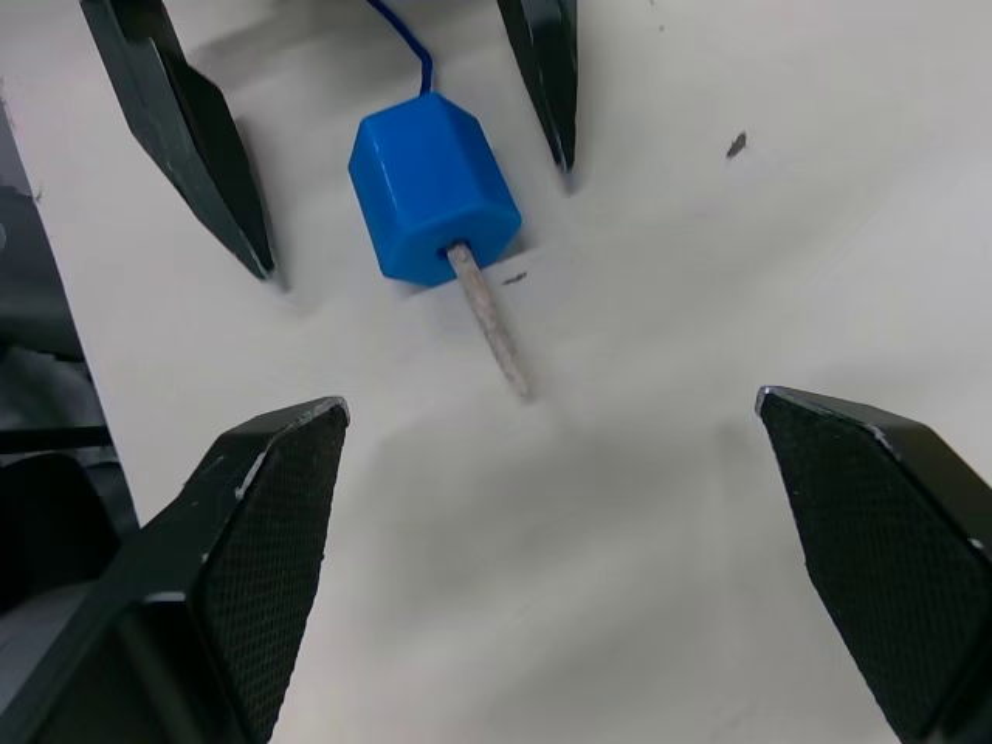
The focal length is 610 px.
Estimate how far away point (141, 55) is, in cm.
12.2
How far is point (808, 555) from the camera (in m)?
0.089
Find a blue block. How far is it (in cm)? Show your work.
Location: (431, 192)
Opposite edges: (396, 105), (451, 243)
Span in the image = √((451 − 396)² + (243 − 105)²) = 149 px
True span ≈ 3.1 cm
Depth = focal length × true span ÷ span in the image = 610 × 3.1 ÷ 149 = 12.7 cm
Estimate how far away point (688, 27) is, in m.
0.155
